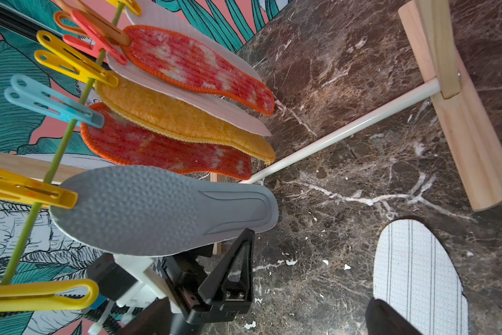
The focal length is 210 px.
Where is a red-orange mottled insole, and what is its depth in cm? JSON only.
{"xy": [123, 143], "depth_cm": 20.4}
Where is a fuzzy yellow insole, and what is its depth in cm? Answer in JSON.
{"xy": [165, 115], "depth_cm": 22.4}
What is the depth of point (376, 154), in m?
0.248
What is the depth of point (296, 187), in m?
0.327
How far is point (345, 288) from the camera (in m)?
0.249
